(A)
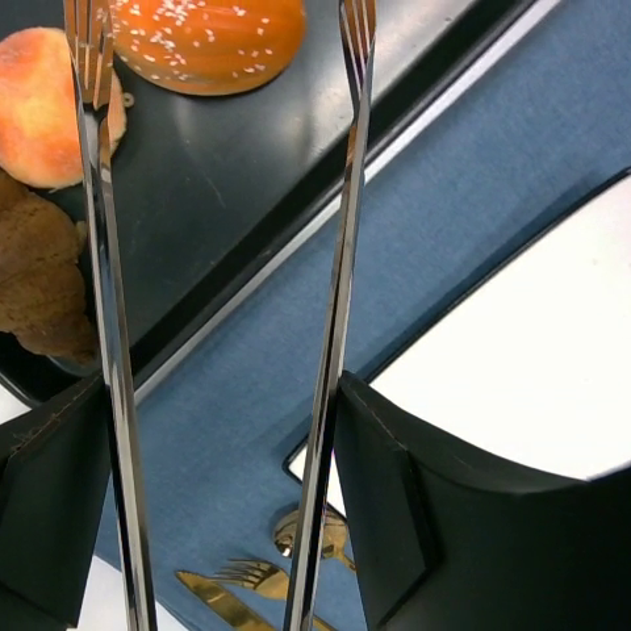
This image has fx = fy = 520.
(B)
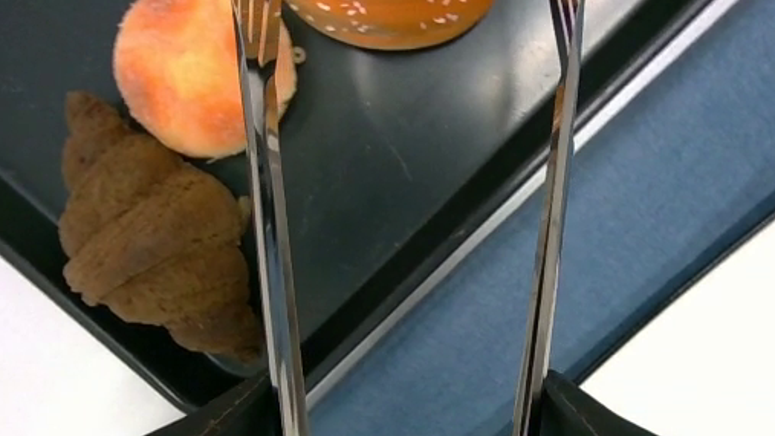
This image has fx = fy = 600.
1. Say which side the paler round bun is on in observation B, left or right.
Left
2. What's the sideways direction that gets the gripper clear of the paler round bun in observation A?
Right
